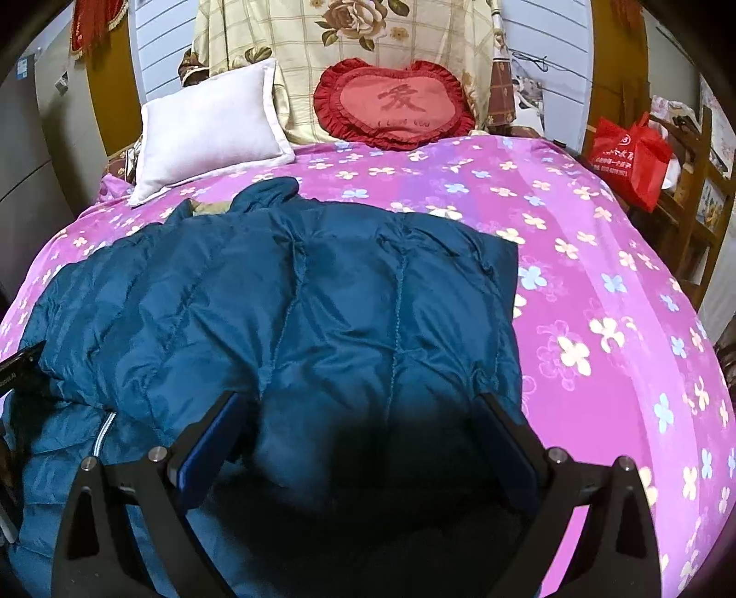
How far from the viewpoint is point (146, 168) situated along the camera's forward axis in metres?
0.490

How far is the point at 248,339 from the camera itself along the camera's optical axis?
134 mm

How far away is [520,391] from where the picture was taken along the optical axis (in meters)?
0.118

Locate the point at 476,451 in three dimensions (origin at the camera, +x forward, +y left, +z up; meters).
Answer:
(0.104, -0.053, -0.060)

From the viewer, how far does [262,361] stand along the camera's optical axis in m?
0.130

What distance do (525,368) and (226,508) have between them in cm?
20.4

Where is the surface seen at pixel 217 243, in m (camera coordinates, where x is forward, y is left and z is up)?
(0.169, 0.093, 0.047)

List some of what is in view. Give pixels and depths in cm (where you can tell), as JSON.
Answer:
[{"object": "pink flowered bedspread", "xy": [598, 276]}, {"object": "jacket", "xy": [299, 295], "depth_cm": 15.4}]

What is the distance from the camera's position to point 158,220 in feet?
1.303

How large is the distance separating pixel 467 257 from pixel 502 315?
4.0 centimetres

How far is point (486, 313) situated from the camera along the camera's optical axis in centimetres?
13.7

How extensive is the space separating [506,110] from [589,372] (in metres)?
0.765

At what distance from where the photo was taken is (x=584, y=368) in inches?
6.63

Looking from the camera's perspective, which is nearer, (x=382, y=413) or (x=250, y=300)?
(x=382, y=413)

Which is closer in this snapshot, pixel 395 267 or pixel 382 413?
pixel 382 413

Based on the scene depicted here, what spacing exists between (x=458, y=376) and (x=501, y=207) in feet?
1.075

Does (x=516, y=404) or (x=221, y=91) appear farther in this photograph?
(x=221, y=91)

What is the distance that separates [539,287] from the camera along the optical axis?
23.2cm
